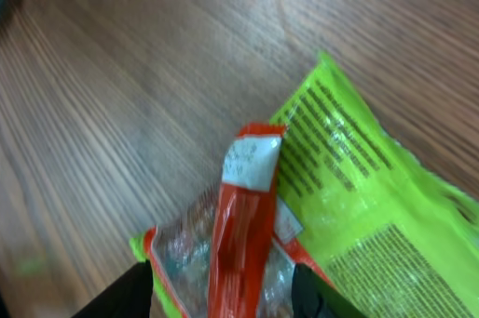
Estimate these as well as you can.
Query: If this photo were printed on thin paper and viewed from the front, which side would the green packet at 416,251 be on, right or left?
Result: right
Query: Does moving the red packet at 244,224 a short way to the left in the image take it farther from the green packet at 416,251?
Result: yes
